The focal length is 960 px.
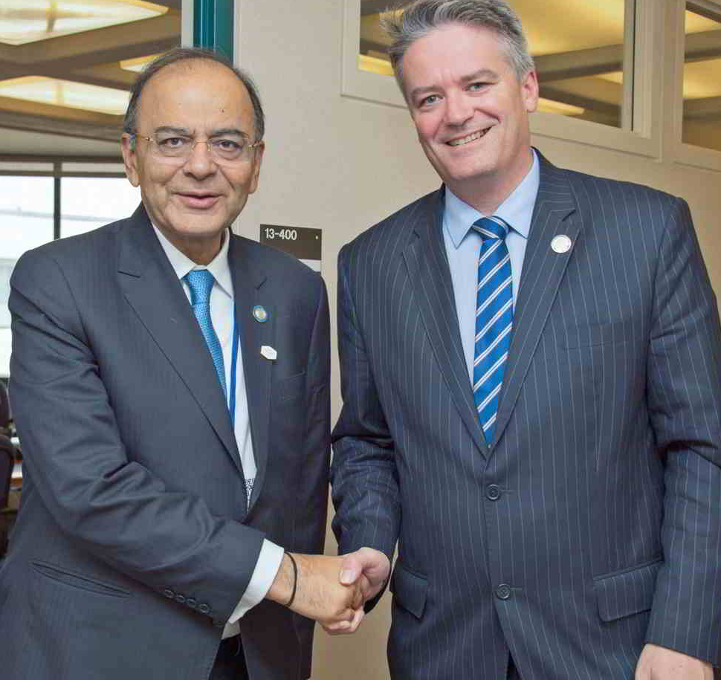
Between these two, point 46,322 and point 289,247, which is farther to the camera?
point 289,247

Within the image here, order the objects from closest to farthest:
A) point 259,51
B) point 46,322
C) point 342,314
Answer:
point 46,322, point 342,314, point 259,51

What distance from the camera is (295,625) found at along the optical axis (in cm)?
187

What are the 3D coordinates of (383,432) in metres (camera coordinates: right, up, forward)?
(0.05, -0.19, 1.94)

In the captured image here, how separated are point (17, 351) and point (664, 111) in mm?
3045

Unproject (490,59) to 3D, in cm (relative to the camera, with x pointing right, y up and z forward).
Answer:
(24, 52, 176)

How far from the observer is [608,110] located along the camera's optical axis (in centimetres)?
385

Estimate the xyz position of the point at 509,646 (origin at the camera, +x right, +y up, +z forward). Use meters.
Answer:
(0.26, -0.53, 1.64)

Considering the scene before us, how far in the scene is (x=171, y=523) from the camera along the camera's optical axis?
5.09 feet

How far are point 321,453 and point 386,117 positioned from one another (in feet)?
4.56

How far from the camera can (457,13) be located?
1.76 meters

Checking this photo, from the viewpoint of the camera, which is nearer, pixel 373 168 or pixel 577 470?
pixel 577 470

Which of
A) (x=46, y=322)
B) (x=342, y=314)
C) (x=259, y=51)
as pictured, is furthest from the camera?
(x=259, y=51)

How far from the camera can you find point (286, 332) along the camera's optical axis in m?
1.85

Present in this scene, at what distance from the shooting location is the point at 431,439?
173 centimetres

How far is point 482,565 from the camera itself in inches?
65.8

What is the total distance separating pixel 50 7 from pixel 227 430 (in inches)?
60.9

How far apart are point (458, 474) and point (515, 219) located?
488 millimetres

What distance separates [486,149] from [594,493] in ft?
2.12

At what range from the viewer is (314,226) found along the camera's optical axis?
2.79 meters

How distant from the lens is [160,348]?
1644 millimetres

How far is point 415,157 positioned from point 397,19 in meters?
1.23

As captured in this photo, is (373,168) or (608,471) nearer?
(608,471)
